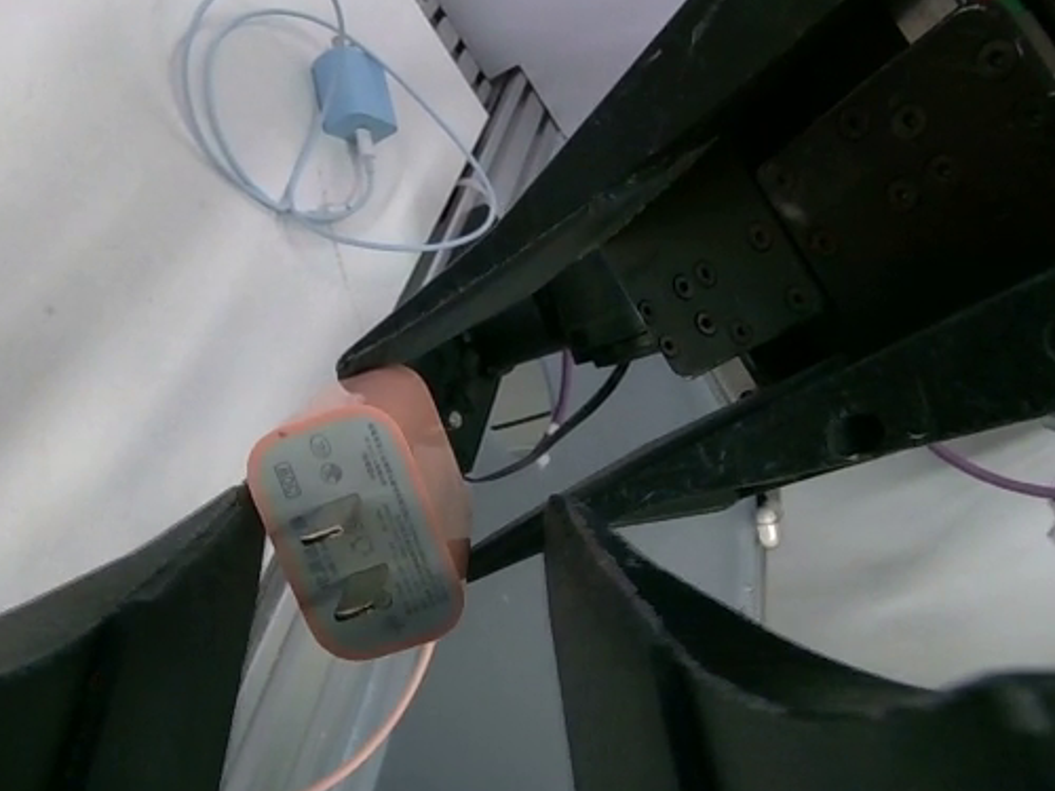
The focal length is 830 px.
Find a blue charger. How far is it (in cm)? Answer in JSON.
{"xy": [351, 93], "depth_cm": 45.9}
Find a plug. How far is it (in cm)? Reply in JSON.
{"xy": [357, 484], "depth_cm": 13.2}
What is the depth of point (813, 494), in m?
1.104
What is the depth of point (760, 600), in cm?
87.8
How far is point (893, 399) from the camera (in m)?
0.134
